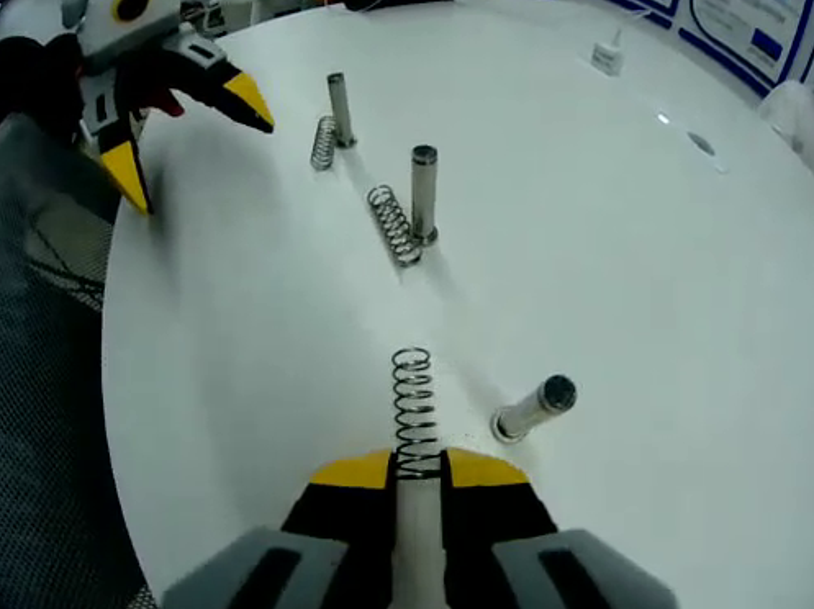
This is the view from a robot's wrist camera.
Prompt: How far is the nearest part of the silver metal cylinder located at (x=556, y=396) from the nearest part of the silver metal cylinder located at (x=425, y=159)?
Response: 9.4 centimetres

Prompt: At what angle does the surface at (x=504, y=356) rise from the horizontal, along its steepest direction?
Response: 0 deg

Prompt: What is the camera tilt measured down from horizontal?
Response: 61 deg

